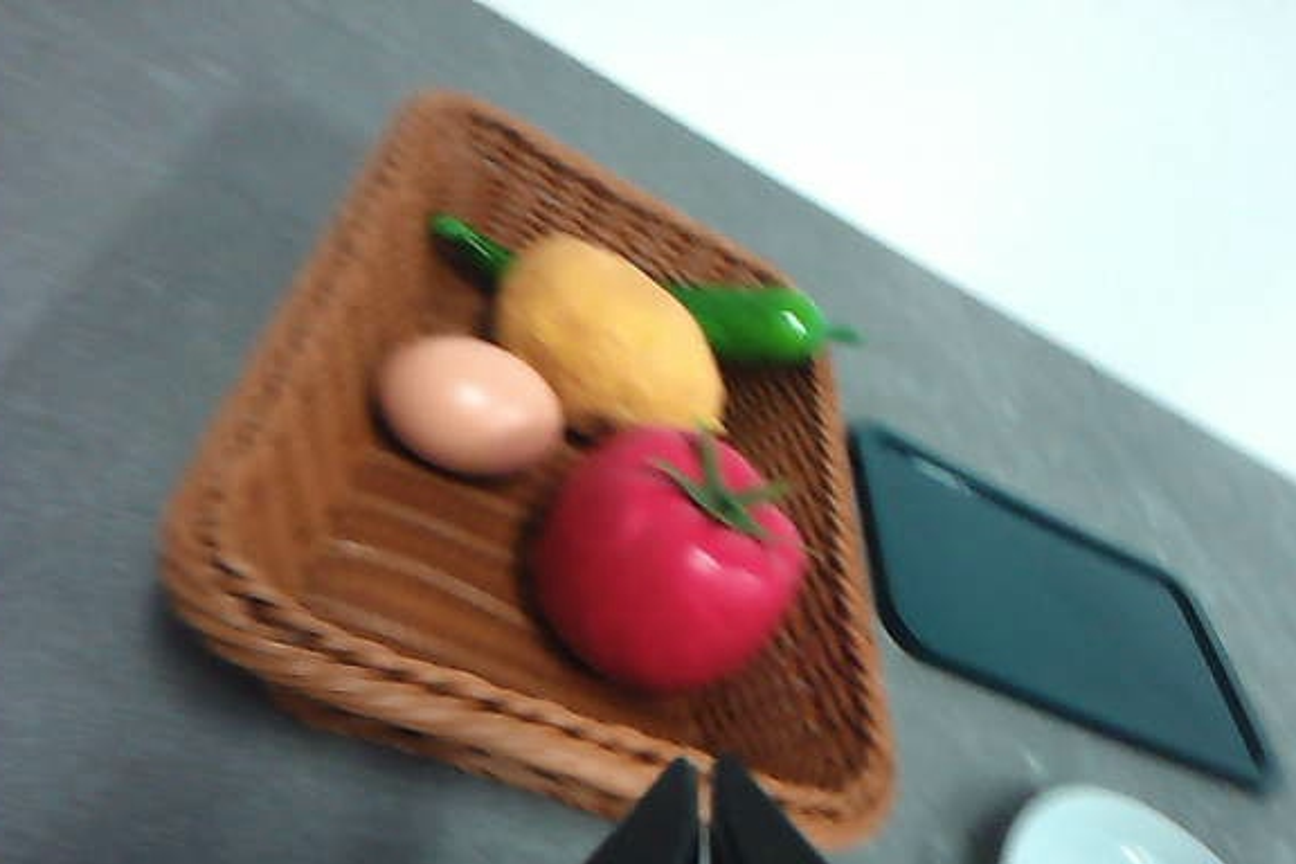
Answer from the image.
How far should the jaws open to grab the pale egg? In mm, please. Answer in JSON. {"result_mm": 58}
Which of the pale egg and the glossy red tomato is the camera farther from? Answer in JSON. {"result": "pale egg"}
Tell which is farther away: the green pepper or the brown wicker basket. Answer in JSON. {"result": "green pepper"}
Could you work out the distance between the green pepper at (754, 320) and the black tray at (1049, 601)? In mm, please. Answer in JSON. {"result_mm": 239}
